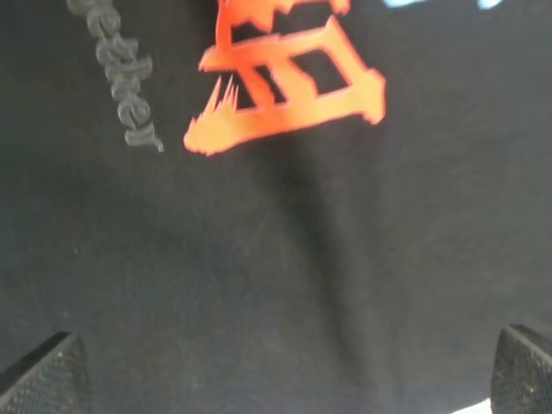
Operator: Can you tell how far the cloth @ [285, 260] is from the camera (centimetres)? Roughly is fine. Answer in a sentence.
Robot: The distance between the lens and the cloth @ [285, 260] is 17 cm.
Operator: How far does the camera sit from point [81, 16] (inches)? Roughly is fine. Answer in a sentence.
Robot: From where the picture was taken, point [81, 16] is about 6 in away.
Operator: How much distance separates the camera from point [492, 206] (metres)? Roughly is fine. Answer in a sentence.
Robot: Point [492, 206] is at a depth of 0.17 m.
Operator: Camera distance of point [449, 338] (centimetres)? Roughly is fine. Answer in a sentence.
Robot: Along the camera's viewing axis, point [449, 338] is 18 cm out.
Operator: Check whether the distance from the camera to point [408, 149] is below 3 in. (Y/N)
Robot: N
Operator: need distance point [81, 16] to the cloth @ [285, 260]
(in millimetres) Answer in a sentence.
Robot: The real-world distance between point [81, 16] and the cloth @ [285, 260] is approximately 93 mm.
